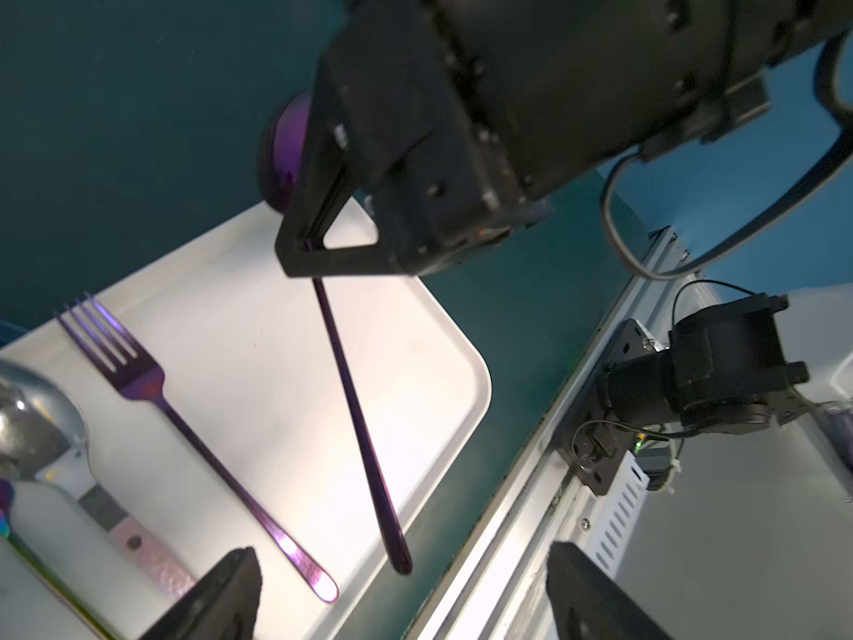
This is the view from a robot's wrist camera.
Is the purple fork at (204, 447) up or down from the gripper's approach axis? Down
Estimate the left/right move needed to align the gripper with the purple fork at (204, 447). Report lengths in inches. Left 4.6 in
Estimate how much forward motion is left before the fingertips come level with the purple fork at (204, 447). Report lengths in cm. 9.4 cm
